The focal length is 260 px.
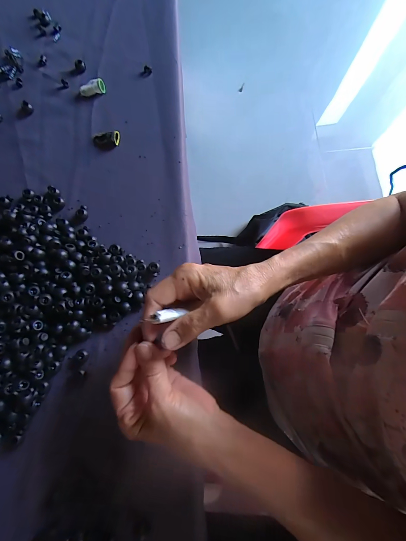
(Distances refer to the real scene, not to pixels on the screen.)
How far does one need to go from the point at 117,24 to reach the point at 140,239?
0.35m

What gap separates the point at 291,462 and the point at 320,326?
131 millimetres

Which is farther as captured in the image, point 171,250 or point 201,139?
point 201,139

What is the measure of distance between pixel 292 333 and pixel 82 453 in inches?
11.38

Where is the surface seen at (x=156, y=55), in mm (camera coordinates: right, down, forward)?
(-71, -331, 399)

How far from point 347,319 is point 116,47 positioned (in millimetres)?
509

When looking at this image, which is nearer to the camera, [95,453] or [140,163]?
[95,453]

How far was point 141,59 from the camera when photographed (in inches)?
15.78

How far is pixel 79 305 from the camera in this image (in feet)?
1.03

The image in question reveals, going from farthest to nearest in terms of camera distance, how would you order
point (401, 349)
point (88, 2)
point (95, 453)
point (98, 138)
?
point (88, 2), point (98, 138), point (95, 453), point (401, 349)

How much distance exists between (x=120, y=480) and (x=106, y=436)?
0.163 feet

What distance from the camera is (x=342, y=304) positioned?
29.5 centimetres

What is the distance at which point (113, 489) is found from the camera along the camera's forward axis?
29.5cm

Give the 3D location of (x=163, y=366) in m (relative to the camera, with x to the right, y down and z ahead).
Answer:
(-0.034, 0.084, 0.226)

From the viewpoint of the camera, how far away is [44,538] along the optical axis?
273 millimetres

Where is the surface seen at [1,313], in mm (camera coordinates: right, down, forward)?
(-235, 51, 303)

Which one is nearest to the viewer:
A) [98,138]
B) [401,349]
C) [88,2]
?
[401,349]

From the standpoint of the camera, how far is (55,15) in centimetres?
41.0

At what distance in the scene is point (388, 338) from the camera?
20.7 cm

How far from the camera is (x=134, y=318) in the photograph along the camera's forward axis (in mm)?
331

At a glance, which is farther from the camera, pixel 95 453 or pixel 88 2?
pixel 88 2

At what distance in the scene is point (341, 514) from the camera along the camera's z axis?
22.3 centimetres

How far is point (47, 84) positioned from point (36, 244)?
10.48 inches
